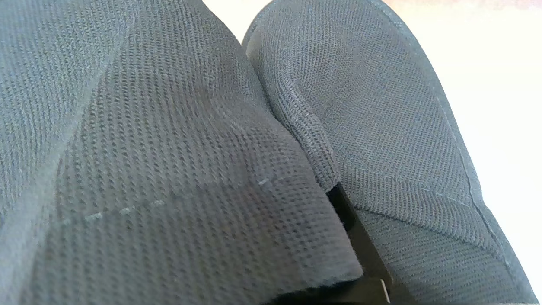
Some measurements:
Seen from the camera, the spot at pixel (485, 174) lies at a depth of 540 mm.
From where the picture was taken, the spot at pixel (443, 66) is about 500 mm away.
The camera sees the spot at pixel (534, 140) at a depth of 530 mm.
The z-distance from the camera to the spot at pixel (443, 20) is 485 mm.
